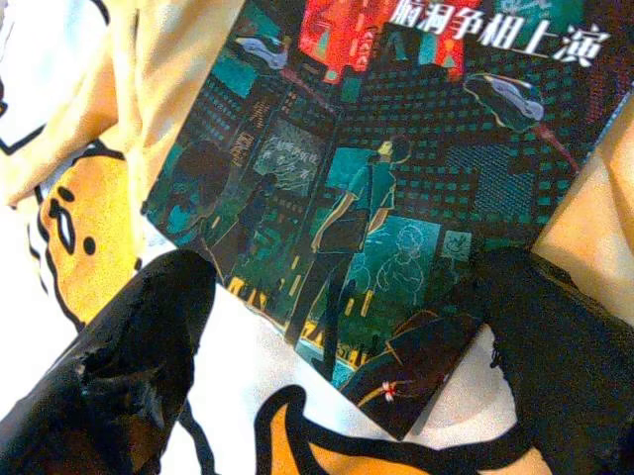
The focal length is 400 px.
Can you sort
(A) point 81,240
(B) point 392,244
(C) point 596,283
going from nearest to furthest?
(C) point 596,283
(B) point 392,244
(A) point 81,240

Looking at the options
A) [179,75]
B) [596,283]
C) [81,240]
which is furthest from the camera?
[81,240]

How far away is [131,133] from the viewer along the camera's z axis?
0.617 ft

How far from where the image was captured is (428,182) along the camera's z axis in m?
0.112

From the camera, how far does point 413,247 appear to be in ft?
0.370

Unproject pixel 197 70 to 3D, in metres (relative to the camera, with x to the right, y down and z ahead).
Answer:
(-0.051, -0.070, 0.170)

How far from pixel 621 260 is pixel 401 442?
72 millimetres

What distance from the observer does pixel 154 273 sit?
82 millimetres

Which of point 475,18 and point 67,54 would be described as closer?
point 475,18

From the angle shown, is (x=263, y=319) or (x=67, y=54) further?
(x=67, y=54)

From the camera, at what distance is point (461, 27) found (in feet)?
0.360

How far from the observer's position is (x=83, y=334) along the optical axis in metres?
0.066

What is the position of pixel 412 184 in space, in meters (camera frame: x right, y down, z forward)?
(0.028, -0.015, 0.115)

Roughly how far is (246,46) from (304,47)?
0.027 metres

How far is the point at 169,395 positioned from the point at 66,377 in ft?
0.067

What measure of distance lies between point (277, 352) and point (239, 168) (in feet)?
0.230

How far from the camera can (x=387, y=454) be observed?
0.113 meters

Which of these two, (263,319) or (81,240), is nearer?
(263,319)

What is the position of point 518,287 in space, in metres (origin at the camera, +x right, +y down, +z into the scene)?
(0.041, 0.010, 0.080)

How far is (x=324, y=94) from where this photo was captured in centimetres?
13.9

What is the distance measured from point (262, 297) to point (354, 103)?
0.073 meters

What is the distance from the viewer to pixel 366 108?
128 millimetres

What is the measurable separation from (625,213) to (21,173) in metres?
0.345
